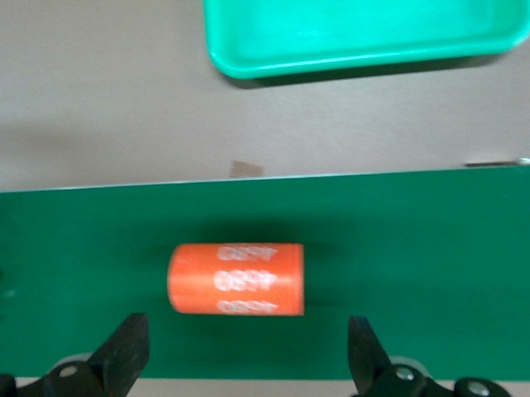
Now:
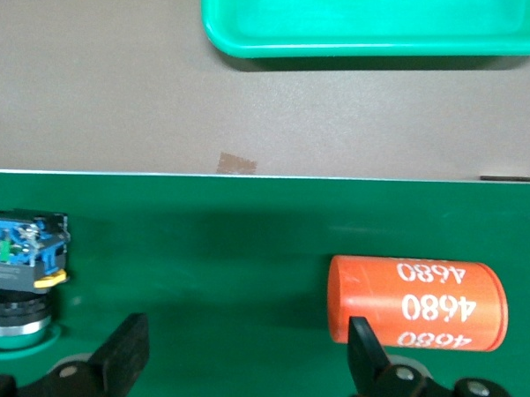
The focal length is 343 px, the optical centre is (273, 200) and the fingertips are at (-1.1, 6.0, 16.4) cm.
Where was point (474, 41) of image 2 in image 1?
[445, 46]
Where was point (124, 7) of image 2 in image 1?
[143, 45]
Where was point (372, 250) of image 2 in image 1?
[365, 238]
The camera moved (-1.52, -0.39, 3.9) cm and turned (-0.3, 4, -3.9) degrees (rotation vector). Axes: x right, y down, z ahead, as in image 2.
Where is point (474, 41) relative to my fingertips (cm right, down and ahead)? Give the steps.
Same point in image 1: (445, 46)
Lens distortion: small
With the camera's turn undone = (445, 46) rotated by (0.3, -4, 3.9) degrees = (426, 60)
Disparity in x = 426 − 474 = -48 px
Pixels from centre = 426 − 273 = 153 px
Depth = (focal length × move right − pixels from centre × move ahead) / disparity = (343 × (-1.52) − 153 × 3.9) / (-48) = (-521.36 − 596.7) / (-48) = -1118.06 / (-48) = 23.3 cm
Right of the camera ≈ 13.9 cm
Down from the camera ≈ -11.0 cm
Offset = (right, down, depth) − fingertips = (13.9, -11.0, 23.3) − (-1.1, 6.0, 16.4) = (15.0, -17.0, 6.9) cm
Between the fingers? no
